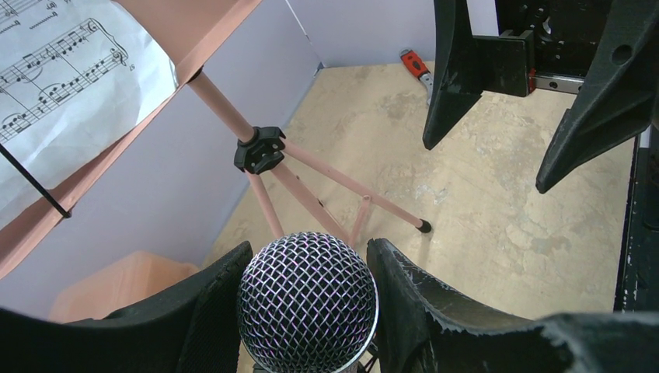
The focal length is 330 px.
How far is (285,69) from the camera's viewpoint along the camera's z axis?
899 millimetres

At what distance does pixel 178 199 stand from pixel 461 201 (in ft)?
1.859

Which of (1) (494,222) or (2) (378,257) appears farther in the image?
(1) (494,222)

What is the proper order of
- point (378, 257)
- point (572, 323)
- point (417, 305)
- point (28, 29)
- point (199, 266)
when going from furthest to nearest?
point (199, 266), point (28, 29), point (378, 257), point (417, 305), point (572, 323)

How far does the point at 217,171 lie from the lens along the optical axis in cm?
77.6

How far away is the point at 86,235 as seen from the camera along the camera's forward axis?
0.591 m

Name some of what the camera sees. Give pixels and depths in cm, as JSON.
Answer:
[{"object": "mic", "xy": [308, 304], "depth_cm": 9.8}]

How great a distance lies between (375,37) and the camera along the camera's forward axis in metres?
0.832

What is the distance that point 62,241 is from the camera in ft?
1.852

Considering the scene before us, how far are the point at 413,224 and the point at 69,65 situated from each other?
45.2cm

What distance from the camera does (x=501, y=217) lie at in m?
0.509

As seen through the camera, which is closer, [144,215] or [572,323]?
[572,323]

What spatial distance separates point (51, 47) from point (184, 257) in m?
0.618

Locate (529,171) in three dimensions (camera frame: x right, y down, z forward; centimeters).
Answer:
(31.1, -2.9, 52.8)

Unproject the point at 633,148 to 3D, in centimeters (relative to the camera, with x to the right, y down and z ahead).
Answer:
(43.4, -6.0, 47.8)

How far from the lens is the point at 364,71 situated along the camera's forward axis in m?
0.868

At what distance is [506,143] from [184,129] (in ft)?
2.068

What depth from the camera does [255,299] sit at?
0.332ft
